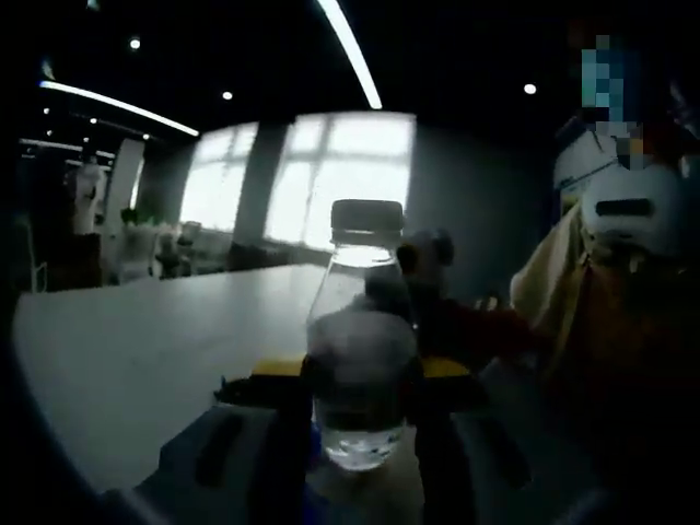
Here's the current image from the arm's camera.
depth at the point at (498, 365) - 1ft
camera range to the point at (322, 210) - 8ft
the point at (218, 258) depth - 7ft
the point at (496, 371) depth value - 1ft
the point at (197, 217) range from camera - 10ft
viewer distance to the point at (267, 338) - 2ft
depth at the point at (299, 210) - 9ft
Euclidean the point at (322, 210)–the point at (299, 210) - 1ft
